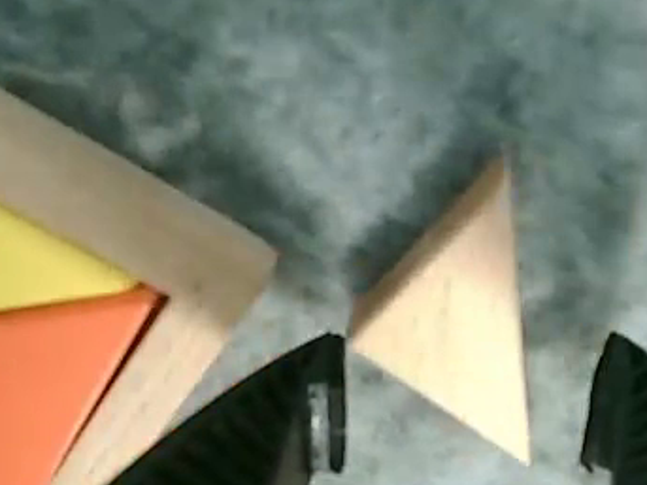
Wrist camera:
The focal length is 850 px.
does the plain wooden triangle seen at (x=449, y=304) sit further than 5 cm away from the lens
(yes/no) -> Yes.
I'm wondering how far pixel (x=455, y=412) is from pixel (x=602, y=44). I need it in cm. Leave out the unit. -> 5.7
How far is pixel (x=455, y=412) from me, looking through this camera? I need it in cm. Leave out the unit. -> 12.5
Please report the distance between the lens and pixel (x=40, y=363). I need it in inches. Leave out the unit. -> 5.0
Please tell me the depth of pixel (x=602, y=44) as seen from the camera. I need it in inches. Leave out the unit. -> 4.0
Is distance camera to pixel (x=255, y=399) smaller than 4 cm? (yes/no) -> No.
